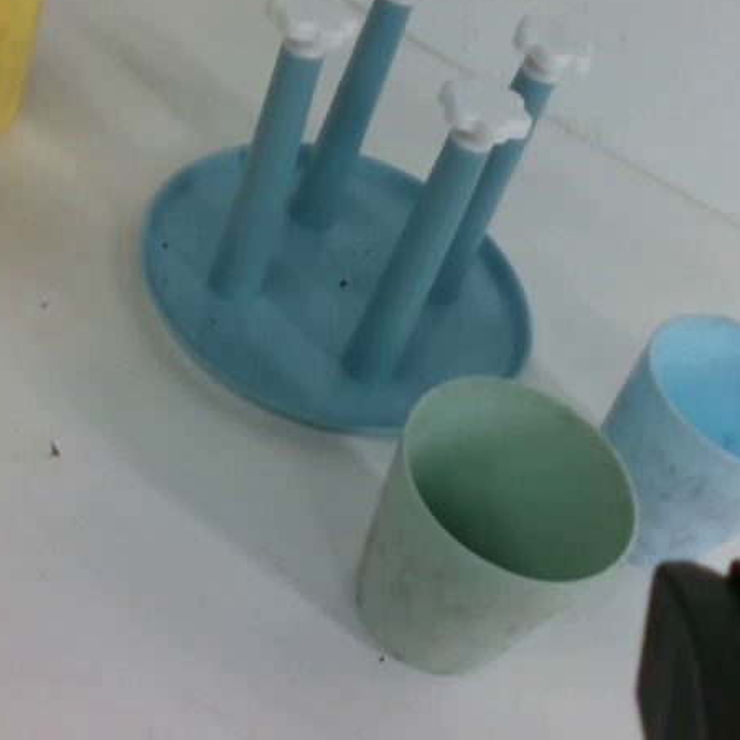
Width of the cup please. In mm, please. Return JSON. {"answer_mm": 71}
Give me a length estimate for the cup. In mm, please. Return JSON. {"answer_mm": 101}
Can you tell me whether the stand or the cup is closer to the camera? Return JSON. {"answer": "cup"}
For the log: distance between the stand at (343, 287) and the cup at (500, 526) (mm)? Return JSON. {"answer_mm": 158}
